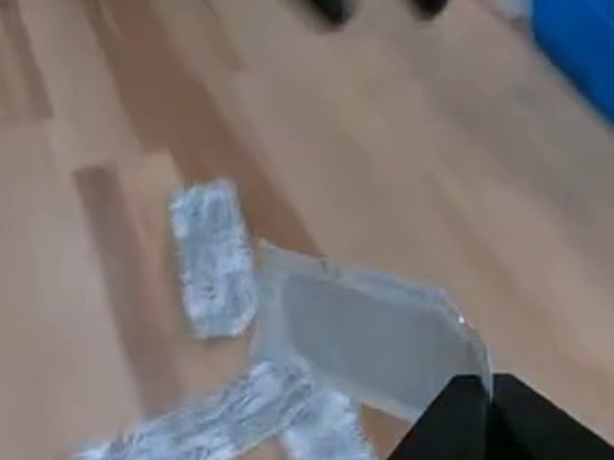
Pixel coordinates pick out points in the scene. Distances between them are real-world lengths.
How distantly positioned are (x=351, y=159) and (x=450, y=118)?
2.52 inches

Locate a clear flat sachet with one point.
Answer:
(362, 332)

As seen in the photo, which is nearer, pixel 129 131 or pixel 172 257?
pixel 172 257

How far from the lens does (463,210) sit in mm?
328

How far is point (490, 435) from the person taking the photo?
3.25 inches

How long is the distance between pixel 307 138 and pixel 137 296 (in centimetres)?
12.0

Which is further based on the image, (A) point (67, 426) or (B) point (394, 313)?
(A) point (67, 426)

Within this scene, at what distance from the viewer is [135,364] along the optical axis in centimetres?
27.3

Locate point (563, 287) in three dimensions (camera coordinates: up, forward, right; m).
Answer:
(-0.025, 0.296, 0.115)

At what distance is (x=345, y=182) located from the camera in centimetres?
33.9

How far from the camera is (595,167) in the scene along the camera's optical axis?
1.145ft

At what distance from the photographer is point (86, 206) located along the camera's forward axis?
1.074 feet

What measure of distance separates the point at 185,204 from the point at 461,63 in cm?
18.8

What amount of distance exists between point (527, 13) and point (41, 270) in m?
0.317

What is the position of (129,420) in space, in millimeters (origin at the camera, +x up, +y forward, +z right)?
(-68, 257, -62)

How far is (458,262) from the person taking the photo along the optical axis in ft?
1.004

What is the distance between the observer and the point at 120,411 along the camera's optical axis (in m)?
0.259

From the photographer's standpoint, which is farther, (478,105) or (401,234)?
(478,105)
